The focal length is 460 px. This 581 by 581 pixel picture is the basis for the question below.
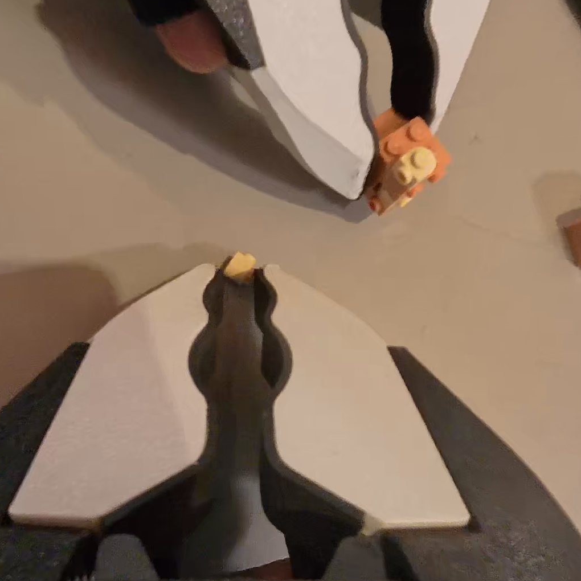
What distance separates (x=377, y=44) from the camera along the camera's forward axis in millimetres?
171

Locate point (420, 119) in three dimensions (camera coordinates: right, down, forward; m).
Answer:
(0.035, -0.047, 0.134)

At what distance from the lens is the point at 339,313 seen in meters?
0.107

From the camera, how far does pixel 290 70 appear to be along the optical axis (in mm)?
104

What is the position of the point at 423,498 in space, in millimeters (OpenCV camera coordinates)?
(19, 30, 69)

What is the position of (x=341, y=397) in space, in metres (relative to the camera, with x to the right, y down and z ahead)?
(0.009, 0.020, 0.084)

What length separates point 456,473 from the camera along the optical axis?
0.073 metres

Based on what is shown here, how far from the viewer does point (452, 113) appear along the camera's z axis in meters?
0.182

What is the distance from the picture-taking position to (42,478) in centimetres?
6.3

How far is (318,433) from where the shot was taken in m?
0.077

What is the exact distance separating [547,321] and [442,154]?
0.081m

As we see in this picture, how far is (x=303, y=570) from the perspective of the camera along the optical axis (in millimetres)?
137

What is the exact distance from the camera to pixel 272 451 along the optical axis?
0.072m
